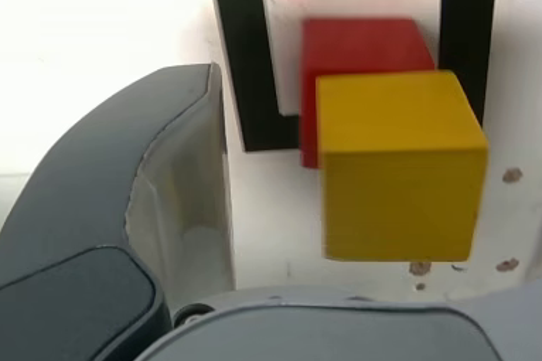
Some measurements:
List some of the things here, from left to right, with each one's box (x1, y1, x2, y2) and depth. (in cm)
- red cube: [300, 18, 434, 168], 18.4 cm
- yellow cube: [317, 71, 488, 262], 13.6 cm

